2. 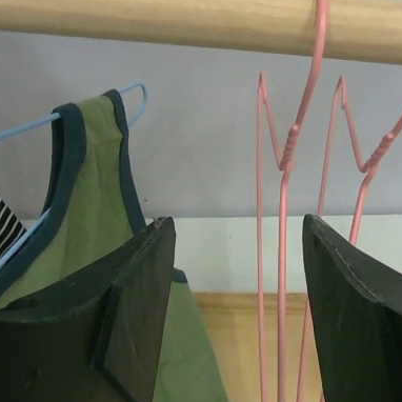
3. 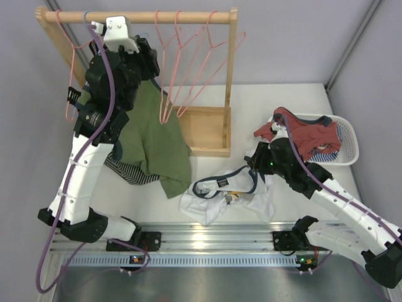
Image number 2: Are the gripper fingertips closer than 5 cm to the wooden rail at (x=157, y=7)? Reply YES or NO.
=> NO.
